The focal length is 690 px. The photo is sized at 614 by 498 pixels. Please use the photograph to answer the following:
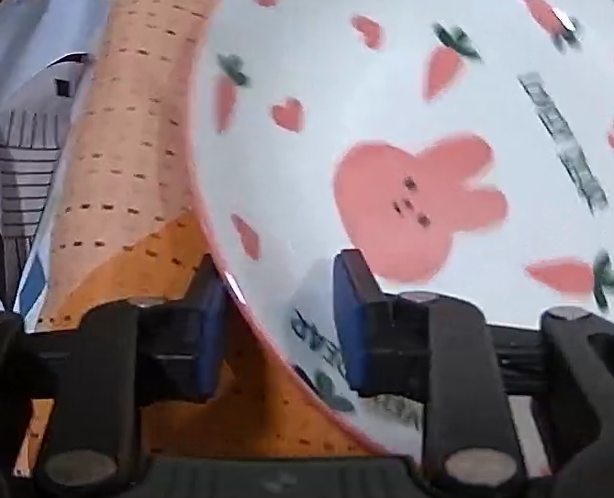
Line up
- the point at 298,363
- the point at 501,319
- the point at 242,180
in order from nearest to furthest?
the point at 298,363
the point at 242,180
the point at 501,319

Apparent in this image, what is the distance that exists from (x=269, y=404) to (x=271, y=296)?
0.029 metres

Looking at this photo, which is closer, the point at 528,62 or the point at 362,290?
the point at 362,290

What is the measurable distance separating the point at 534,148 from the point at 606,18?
65mm

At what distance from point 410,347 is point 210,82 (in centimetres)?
9.1

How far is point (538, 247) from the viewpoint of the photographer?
20.1cm

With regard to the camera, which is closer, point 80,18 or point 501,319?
point 501,319

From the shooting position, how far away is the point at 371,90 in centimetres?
20.4

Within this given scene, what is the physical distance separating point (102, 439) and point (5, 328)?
0.030 meters

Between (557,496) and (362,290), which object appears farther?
(362,290)

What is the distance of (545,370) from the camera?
0.089m

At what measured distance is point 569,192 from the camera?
0.211 meters

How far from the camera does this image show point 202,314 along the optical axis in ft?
0.359

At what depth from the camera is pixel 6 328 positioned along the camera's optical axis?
90 millimetres

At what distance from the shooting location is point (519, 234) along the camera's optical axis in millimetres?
201

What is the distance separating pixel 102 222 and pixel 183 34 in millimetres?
66

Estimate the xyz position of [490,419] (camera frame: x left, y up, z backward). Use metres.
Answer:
(-0.020, -0.020, -0.074)

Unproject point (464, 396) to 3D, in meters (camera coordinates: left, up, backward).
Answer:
(-0.019, -0.018, -0.079)

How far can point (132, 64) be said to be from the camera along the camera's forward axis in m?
0.190

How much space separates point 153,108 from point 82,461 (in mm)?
137

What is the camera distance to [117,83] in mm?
187

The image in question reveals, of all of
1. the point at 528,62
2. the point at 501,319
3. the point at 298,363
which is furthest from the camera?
the point at 528,62

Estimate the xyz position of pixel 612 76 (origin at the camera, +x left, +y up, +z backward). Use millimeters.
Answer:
(-113, 59, -229)
